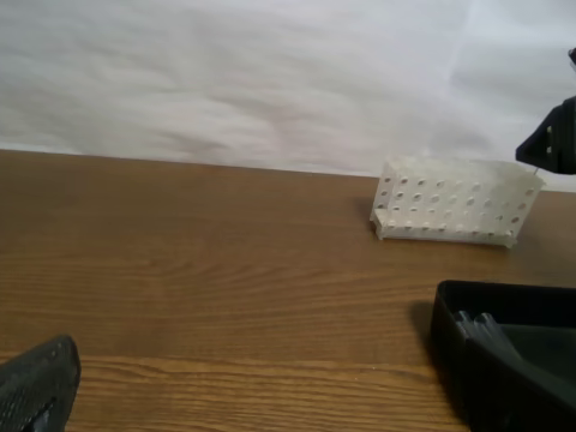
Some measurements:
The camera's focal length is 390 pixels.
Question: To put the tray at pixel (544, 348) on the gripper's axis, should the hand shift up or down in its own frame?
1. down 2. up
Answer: 1

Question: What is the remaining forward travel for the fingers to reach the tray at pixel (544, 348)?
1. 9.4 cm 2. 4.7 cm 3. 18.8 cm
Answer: 3

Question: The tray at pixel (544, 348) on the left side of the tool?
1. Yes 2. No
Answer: 2

